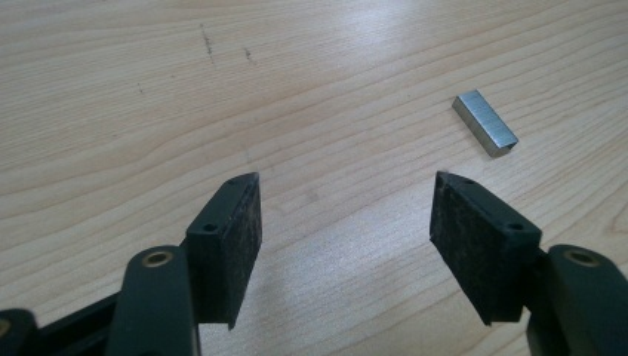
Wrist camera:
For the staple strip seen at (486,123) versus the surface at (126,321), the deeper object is the staple strip seen at (486,123).
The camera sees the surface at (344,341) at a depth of 11.7 centimetres.
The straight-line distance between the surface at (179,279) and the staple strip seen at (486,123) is 15.6 centimetres.
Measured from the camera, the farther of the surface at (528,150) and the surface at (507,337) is the surface at (528,150).
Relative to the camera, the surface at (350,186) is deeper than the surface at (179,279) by 8.9 centimetres.
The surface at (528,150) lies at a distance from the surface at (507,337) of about 9.2 centimetres.
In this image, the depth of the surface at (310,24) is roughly 20.5 centimetres.
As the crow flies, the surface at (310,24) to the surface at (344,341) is 18.2 centimetres.
